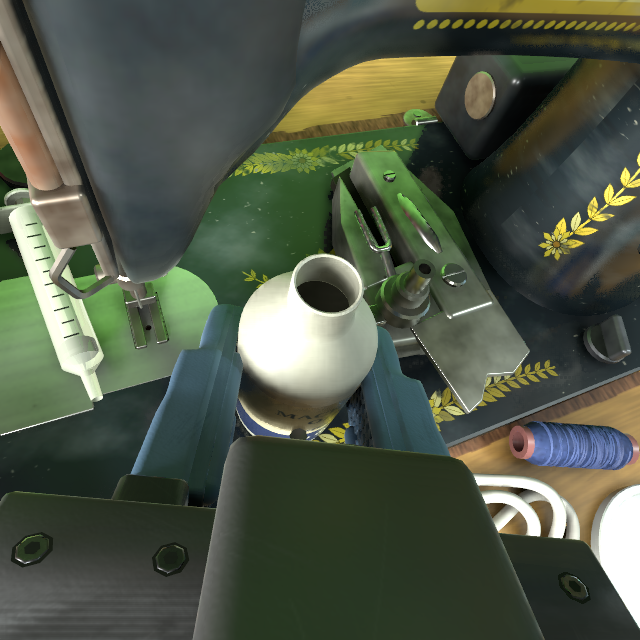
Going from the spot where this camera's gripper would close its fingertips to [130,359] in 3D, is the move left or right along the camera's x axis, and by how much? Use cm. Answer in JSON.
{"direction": "left", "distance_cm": 6.7}

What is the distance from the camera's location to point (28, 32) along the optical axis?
0.067 metres

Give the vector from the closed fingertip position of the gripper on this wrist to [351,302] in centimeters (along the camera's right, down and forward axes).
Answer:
(1.6, -1.5, -4.7)

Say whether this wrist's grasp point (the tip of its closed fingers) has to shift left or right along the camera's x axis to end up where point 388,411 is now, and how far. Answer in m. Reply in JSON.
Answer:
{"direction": "right", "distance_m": 0.026}

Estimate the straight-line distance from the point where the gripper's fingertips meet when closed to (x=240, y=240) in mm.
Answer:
79

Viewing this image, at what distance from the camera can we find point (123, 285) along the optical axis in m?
0.147

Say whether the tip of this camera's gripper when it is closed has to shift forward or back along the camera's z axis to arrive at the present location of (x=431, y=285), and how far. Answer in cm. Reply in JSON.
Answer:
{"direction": "forward", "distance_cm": 3.5}

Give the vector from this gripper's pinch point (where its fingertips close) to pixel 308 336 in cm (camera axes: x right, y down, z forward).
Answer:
(0.5, -0.6, -4.9)

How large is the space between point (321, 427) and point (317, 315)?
6.5 cm

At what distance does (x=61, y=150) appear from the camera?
81 millimetres

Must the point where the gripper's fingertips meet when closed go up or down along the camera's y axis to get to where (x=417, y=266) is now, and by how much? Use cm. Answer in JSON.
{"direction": "up", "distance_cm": 3.0}

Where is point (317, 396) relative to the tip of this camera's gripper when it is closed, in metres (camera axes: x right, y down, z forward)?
(0.007, 0.010, -0.042)

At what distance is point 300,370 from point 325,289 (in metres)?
0.036

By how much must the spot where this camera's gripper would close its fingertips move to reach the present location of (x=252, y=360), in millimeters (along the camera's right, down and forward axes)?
(-9, 0, -42)

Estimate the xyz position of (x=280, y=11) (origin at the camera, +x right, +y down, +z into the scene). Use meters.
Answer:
(-0.006, -0.048, 0.070)

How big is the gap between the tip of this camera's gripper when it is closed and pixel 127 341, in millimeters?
73

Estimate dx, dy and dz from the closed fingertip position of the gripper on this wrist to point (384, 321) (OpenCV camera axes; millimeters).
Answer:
(34, -10, 21)

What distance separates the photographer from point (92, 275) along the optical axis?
191mm

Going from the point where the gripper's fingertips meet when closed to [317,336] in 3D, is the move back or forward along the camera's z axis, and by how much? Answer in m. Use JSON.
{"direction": "back", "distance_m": 0.050}

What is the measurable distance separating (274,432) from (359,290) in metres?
0.069
